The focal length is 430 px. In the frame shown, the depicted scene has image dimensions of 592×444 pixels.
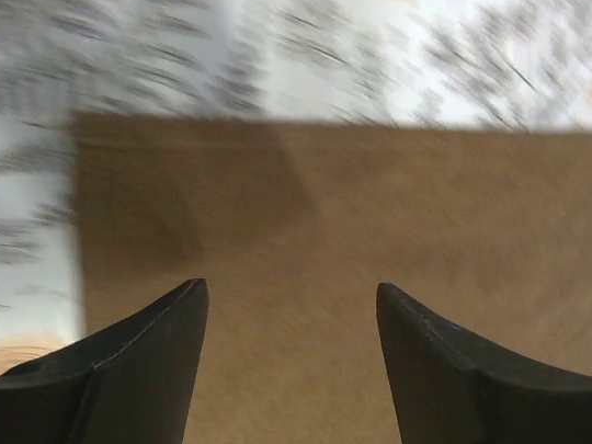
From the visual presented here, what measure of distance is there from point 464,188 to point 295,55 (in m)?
0.108

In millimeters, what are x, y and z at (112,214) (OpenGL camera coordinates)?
(-63, 3, -146)

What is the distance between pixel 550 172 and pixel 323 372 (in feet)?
0.523

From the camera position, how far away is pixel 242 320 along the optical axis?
0.189 metres

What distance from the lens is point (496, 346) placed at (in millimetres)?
89

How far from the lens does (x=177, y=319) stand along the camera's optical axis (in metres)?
0.117

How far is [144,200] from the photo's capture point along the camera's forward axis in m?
0.148

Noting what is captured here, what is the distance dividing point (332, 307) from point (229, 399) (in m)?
0.068

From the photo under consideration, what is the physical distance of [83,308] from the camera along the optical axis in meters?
0.157

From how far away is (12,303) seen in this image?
0.145 metres

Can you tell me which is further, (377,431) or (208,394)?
(377,431)

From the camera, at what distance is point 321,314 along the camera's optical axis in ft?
0.676

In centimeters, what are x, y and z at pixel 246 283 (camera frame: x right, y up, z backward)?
(-2.1, -2.6, -18.1)

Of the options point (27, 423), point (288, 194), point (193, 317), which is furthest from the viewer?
point (288, 194)

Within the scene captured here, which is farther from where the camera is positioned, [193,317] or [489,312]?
[489,312]

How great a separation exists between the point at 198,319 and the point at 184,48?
0.087 meters

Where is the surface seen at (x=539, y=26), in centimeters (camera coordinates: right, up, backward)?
(10.3, 8.2, -18.3)

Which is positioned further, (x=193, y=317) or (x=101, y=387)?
(x=193, y=317)

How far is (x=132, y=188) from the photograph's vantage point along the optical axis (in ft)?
0.476

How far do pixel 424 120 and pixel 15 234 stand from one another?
6.18 inches

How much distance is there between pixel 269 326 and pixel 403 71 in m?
0.122

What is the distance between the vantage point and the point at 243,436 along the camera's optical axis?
0.733ft

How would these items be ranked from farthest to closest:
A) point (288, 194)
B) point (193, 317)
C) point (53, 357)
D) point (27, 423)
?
point (288, 194) > point (193, 317) > point (53, 357) > point (27, 423)
